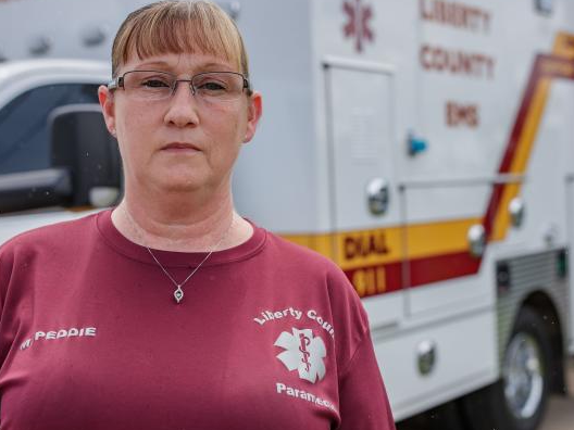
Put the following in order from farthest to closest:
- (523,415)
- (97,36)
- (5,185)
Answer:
(523,415)
(97,36)
(5,185)

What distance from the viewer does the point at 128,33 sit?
1.56 metres

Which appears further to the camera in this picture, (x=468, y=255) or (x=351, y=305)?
(x=468, y=255)

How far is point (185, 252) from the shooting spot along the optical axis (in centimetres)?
156

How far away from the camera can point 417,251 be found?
14.9ft

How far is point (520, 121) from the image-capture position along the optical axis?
5.49 meters

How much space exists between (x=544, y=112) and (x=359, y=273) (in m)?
2.20

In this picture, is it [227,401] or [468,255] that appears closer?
[227,401]

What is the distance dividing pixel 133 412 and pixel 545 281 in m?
4.70

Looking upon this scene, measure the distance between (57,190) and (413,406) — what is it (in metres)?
2.23

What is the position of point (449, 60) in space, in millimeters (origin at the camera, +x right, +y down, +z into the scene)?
(811, -772, 4895)

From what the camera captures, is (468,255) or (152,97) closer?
(152,97)

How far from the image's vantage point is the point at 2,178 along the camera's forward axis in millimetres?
3032

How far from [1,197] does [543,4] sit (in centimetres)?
388

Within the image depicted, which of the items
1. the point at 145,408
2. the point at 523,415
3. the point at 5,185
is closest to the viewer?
the point at 145,408

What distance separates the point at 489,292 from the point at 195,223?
12.5ft

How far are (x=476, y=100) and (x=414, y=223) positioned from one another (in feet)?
3.07

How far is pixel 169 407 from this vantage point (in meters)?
1.44

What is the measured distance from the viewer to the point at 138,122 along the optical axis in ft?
5.05

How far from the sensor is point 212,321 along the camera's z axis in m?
1.51

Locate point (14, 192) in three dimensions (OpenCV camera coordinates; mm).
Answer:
(-828, -68, 2982)

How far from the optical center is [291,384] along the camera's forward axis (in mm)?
1507

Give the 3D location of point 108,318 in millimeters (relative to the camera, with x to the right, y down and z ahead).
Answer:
(-272, 158, 1492)
